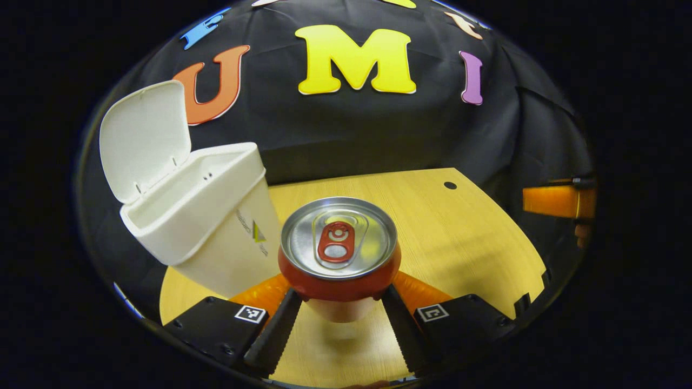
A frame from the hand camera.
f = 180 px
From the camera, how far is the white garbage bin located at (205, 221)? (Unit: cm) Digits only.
11.7
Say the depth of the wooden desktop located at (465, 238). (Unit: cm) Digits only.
37.5
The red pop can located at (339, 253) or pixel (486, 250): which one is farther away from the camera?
pixel (486, 250)
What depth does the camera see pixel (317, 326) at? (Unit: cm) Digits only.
22.7
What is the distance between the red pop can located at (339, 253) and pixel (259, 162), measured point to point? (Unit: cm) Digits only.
18.4
